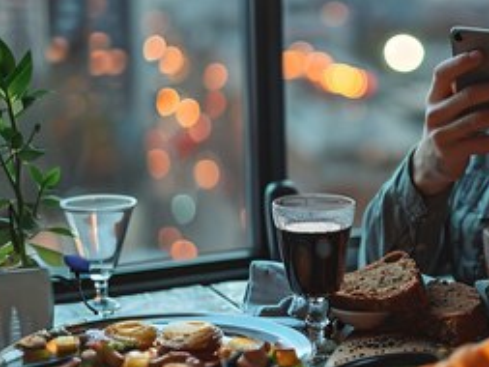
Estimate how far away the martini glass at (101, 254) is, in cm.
174.3
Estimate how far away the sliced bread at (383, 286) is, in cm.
168.7
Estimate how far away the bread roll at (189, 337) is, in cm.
155.8
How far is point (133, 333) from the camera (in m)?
1.569
